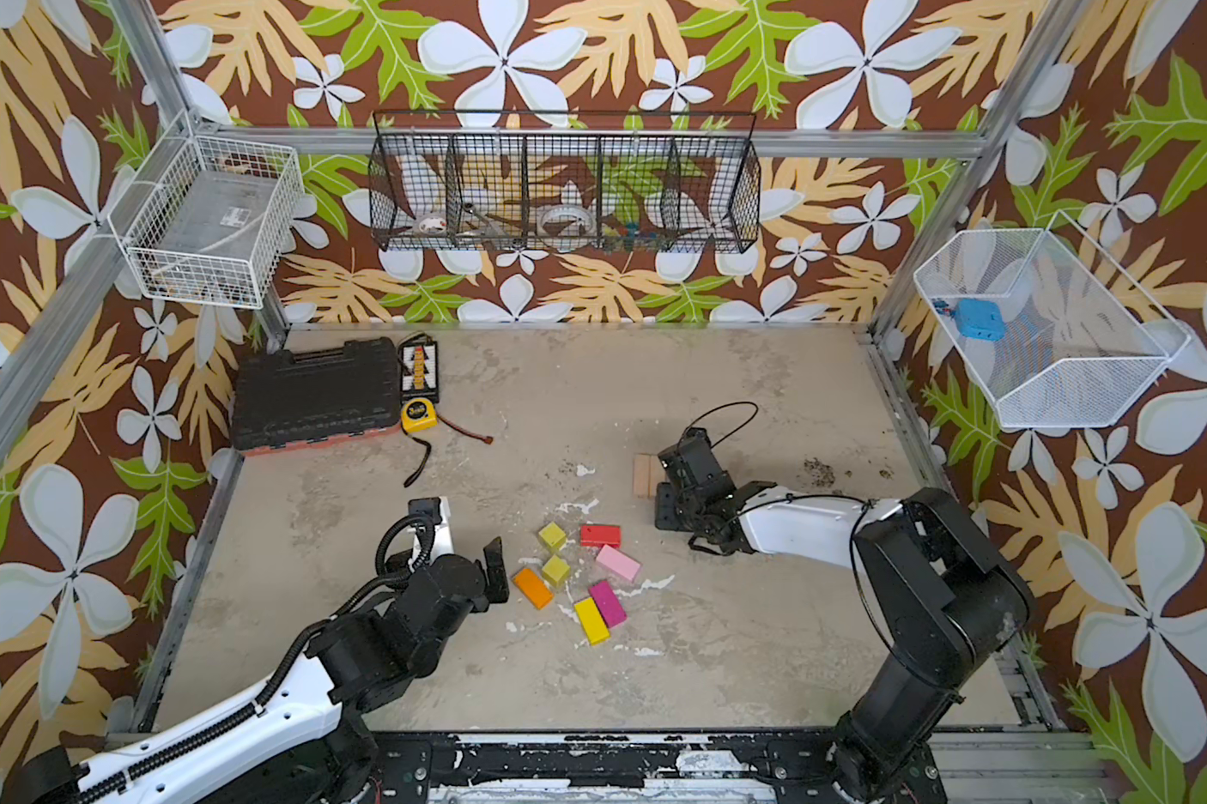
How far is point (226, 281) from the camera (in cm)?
79.8
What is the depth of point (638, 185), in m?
0.993
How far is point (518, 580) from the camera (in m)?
0.900
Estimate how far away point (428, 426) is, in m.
1.067
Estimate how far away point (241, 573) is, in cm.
91.7
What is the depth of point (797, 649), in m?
0.850
